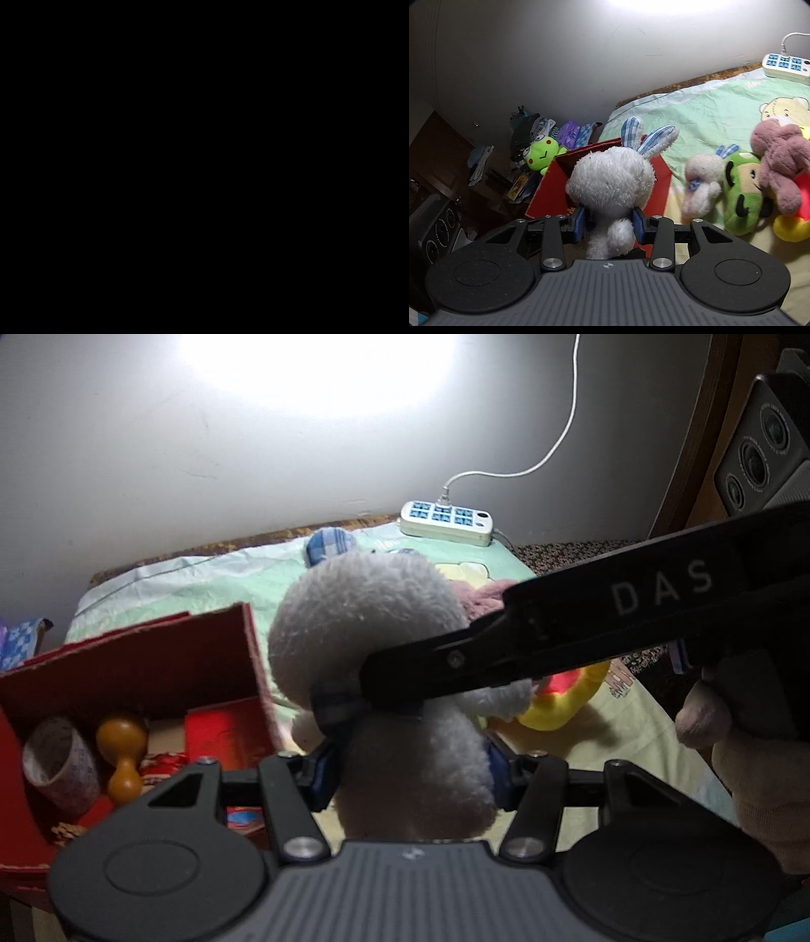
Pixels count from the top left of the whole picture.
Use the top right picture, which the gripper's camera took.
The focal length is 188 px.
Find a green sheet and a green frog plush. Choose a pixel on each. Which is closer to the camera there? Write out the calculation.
Green sheet: pixel (697, 112), depth ≈ 45.3 cm
Green frog plush: pixel (542, 153), depth ≈ 65.9 cm
Depths: 45.3 < 65.9
Closer: green sheet
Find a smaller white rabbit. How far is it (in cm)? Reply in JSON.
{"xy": [702, 186], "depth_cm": 28.0}
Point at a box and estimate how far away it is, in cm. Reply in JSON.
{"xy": [549, 198], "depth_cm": 48.9}
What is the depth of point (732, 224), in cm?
21.9
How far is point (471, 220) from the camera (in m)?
1.961
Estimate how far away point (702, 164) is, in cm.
28.3
